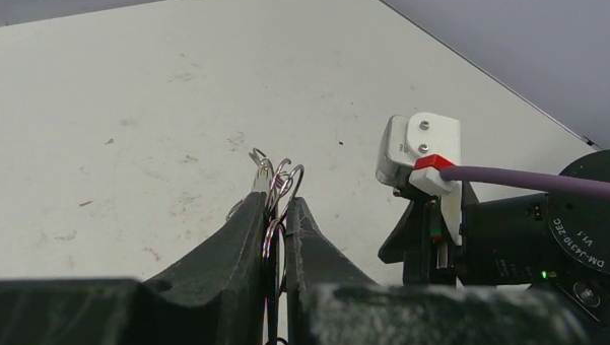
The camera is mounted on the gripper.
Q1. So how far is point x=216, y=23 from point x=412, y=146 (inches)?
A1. About 22.9 in.

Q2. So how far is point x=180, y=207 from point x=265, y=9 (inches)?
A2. About 19.0 in.

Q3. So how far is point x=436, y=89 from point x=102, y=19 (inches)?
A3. About 22.1 in.

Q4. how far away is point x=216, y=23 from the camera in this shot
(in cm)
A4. About 73.9 cm.

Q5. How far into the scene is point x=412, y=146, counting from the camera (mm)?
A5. About 254 mm.

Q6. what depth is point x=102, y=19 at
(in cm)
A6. About 67.4 cm.

